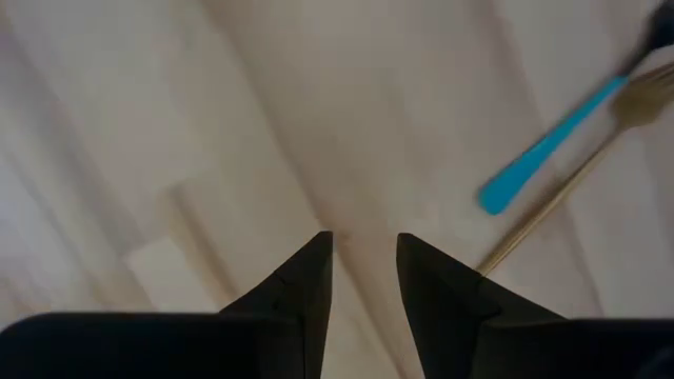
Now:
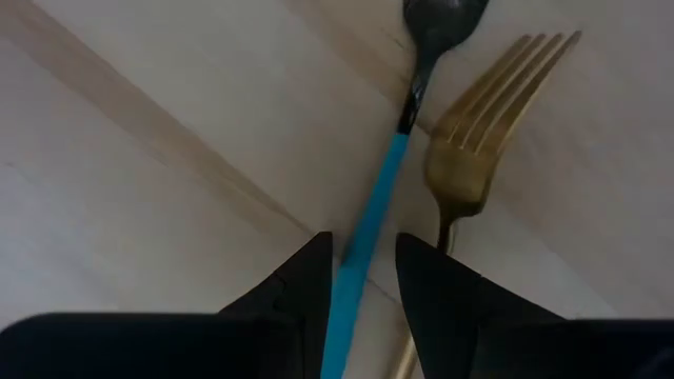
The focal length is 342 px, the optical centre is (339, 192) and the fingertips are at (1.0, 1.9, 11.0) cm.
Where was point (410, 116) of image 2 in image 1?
[631, 68]
